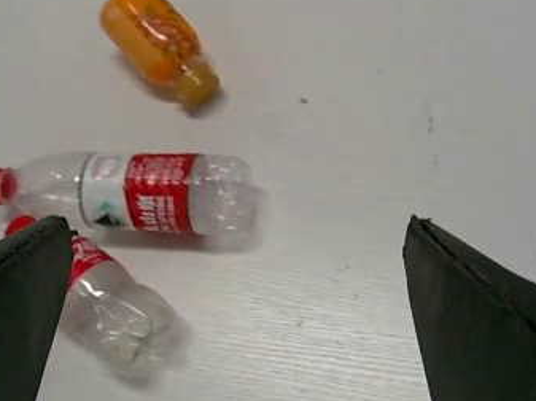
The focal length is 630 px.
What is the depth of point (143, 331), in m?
0.437
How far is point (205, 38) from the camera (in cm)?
61.0
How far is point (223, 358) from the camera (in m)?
0.465
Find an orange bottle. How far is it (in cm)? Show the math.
Pixel: (156, 38)
Endpoints: (133, 68), (189, 26)
Span in the image = sqrt((189 - 133)^2 + (68 - 26)^2) = 70 px
True span: about 6.3 cm
Depth = focal length * true span / span in the image = 630 * 6.3 / 70 = 56.7 cm
